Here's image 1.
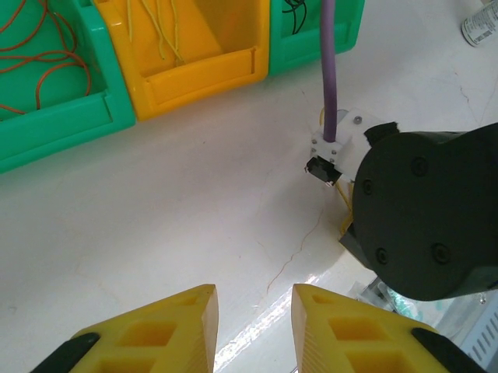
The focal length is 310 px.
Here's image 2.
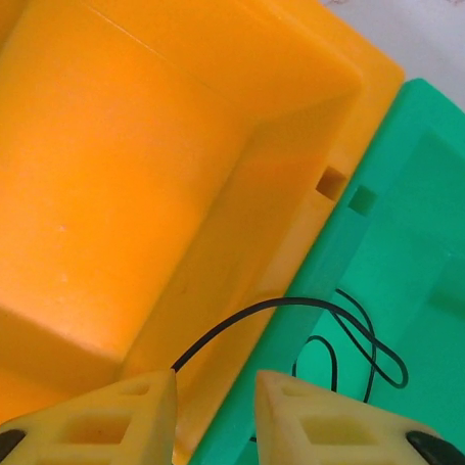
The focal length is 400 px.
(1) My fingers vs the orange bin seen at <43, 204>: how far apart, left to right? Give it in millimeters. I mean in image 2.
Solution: 69 mm left
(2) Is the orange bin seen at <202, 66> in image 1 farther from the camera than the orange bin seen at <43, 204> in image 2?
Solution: Yes
